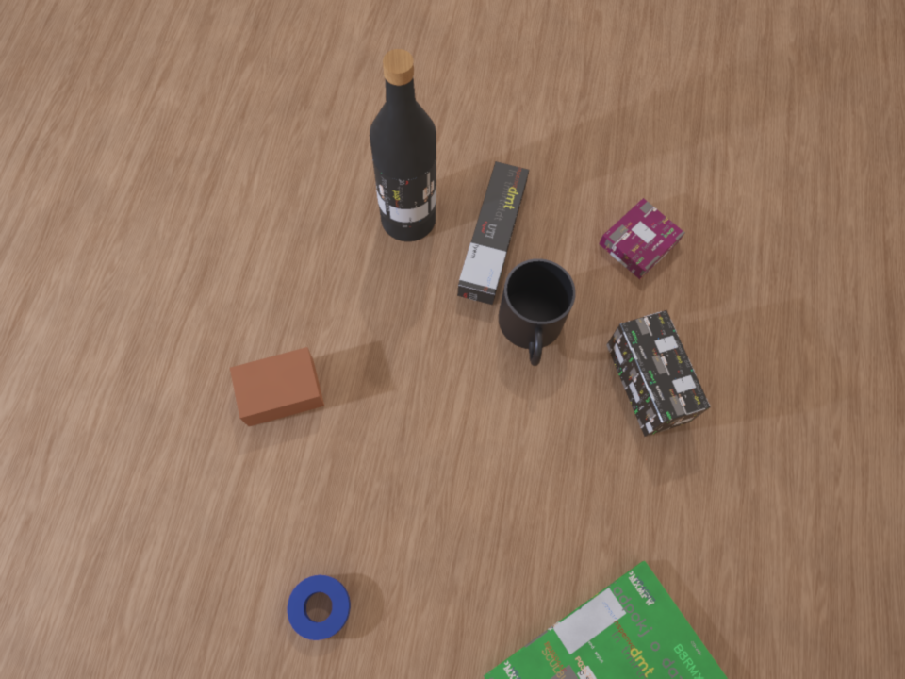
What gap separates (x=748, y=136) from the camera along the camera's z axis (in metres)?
1.049

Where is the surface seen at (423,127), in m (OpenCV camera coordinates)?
(-0.031, -0.231, 0.786)

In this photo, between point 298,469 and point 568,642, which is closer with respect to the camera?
point 568,642

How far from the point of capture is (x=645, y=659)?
2.586ft

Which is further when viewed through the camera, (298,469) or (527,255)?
(527,255)

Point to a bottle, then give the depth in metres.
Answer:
[403, 155], 0.795 metres

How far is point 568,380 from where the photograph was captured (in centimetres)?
91.1

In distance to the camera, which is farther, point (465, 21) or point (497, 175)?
point (465, 21)

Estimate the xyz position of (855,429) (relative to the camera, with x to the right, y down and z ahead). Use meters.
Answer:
(0.503, 0.112, 0.898)

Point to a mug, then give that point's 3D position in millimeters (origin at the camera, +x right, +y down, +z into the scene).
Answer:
(537, 302), at (112, -49, 944)

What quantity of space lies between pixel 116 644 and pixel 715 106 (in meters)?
1.057

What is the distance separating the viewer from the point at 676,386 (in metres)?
0.834

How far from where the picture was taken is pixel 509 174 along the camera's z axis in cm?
97.3

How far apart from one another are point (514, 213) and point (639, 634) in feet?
1.743

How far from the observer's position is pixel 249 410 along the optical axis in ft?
2.767

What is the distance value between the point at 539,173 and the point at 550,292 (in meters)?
0.192

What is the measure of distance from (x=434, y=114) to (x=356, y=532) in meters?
0.597

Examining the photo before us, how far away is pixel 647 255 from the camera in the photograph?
94.7cm

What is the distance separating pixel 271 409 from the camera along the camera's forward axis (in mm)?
845
